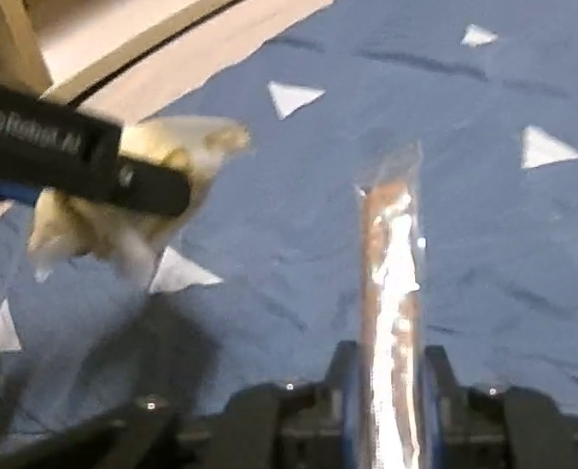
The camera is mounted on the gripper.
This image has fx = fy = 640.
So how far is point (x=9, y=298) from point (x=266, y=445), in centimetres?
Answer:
31.5 cm
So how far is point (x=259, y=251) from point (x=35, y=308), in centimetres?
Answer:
13.4 cm
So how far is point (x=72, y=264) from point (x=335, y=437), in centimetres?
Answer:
30.1 cm
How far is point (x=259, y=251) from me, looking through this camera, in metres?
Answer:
0.352 m
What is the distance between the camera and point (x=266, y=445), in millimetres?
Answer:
80 mm
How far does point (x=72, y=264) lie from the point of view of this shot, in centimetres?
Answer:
36.0 cm
